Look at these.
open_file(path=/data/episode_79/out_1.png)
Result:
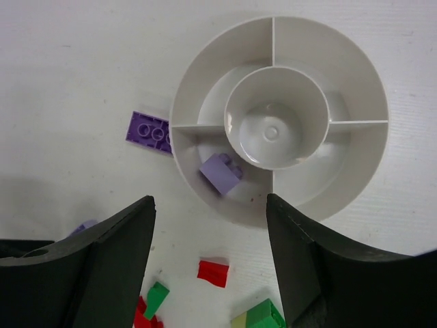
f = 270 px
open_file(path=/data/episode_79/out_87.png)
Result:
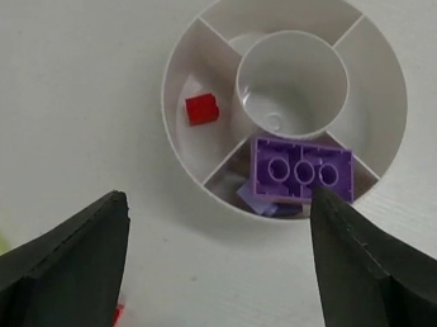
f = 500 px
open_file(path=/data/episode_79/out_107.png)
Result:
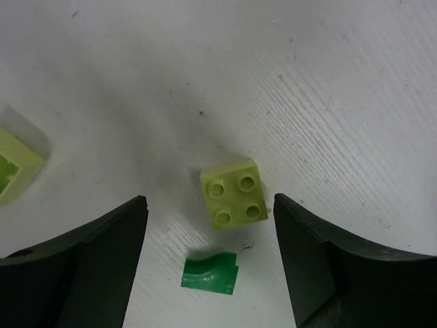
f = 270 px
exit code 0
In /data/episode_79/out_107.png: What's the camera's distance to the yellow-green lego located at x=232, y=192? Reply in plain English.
The yellow-green lego located at x=232, y=192 sits about 14 centimeters away.
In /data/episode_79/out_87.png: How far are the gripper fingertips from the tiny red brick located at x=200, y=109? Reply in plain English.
Distance is 20 centimeters.
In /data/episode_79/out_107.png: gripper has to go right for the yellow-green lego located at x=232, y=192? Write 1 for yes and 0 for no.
1
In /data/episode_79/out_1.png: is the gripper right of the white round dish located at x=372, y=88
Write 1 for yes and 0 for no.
0
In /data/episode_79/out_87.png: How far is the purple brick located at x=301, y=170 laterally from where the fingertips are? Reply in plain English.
4 centimeters to the right, more or less.
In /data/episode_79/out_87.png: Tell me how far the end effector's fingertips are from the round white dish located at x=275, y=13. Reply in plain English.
It's 20 centimeters.
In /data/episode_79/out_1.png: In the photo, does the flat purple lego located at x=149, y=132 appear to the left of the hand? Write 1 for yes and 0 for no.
1
